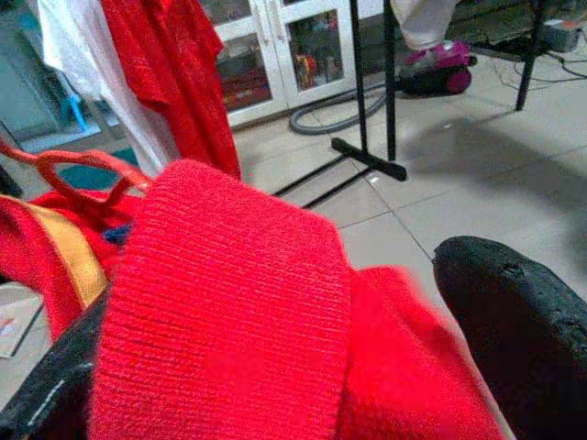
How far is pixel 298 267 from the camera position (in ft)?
0.24

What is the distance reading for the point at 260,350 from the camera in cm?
6.6

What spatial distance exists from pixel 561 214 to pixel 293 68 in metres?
1.19

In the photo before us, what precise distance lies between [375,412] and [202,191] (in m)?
0.05

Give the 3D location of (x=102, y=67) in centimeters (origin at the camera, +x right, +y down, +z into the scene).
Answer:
(-40.0, -31.6, 77.1)

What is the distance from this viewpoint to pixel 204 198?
0.236ft

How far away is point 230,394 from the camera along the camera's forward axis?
2.47 inches

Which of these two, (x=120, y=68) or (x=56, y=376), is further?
(x=120, y=68)

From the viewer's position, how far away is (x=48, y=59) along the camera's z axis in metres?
0.67

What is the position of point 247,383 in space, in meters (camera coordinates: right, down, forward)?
(-0.008, 0.029, 0.064)

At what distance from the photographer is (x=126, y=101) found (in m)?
0.82

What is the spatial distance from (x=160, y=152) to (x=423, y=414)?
0.93 metres

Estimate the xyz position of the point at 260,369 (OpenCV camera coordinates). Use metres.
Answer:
(-0.006, 0.027, 0.065)

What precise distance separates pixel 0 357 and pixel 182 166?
129.0cm

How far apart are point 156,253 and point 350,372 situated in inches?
1.69

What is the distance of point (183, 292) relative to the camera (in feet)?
0.21

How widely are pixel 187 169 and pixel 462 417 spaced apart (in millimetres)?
74

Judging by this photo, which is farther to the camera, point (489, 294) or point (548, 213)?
point (548, 213)

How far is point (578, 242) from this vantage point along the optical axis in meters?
0.87

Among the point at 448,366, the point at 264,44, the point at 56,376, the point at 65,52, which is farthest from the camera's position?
the point at 264,44

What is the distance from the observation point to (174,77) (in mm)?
873

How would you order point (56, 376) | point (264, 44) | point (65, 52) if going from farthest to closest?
point (264, 44), point (65, 52), point (56, 376)

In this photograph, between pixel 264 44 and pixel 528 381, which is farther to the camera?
pixel 264 44
